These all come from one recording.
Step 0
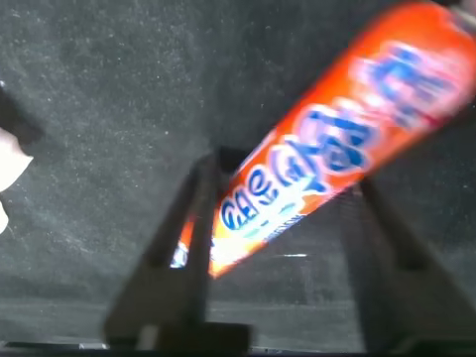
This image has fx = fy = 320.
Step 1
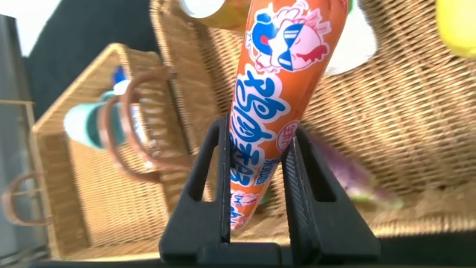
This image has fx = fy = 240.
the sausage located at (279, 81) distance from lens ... 80 mm.
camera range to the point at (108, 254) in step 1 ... 412 mm.
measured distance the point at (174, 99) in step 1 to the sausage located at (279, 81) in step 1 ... 311 mm.
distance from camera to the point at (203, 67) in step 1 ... 314 mm.
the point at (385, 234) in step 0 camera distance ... 98 mm.
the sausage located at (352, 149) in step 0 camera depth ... 94 mm.
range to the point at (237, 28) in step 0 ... 83 mm.
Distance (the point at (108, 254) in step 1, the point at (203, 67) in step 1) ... 357 mm.
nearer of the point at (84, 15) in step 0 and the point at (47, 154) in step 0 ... The point at (84, 15) in step 0.
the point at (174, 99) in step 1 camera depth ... 369 mm.
